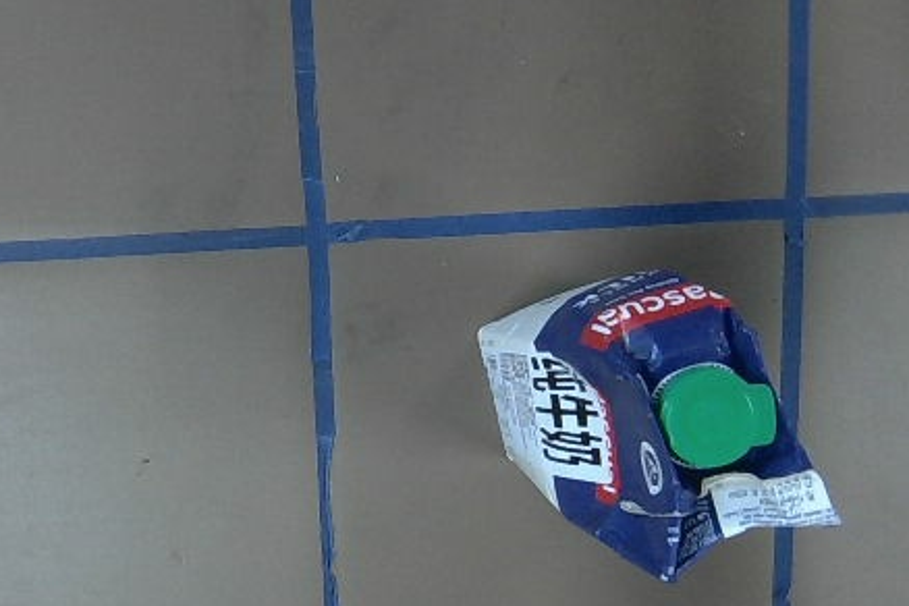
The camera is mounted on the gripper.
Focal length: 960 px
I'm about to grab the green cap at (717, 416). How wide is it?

35 millimetres.

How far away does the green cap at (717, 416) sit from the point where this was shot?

297 millimetres.

